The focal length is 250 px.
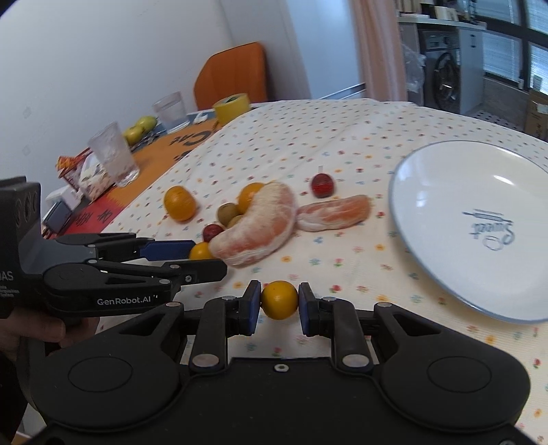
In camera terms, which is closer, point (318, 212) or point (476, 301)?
point (476, 301)

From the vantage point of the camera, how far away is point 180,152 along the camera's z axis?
0.49m

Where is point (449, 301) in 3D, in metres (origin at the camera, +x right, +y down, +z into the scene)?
(0.119, 0.053, 0.148)

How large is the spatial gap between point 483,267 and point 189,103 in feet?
4.57

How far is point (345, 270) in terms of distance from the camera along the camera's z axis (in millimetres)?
196

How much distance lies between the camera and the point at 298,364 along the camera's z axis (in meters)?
0.06

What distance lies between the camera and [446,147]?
0.22 meters

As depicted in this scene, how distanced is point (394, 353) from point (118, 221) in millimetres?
412

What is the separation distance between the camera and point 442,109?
139.1cm

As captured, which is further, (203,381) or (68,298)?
(68,298)

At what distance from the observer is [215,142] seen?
41.1 cm

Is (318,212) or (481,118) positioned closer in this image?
(318,212)

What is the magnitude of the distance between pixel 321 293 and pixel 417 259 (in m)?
0.08

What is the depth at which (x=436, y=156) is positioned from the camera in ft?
0.72

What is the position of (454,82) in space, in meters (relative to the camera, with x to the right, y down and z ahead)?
(1.268, -1.055, 1.330)

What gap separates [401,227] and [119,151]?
50.7cm

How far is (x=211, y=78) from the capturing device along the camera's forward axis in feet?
3.63

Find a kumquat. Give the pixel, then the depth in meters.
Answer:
(279, 300), 0.124 meters
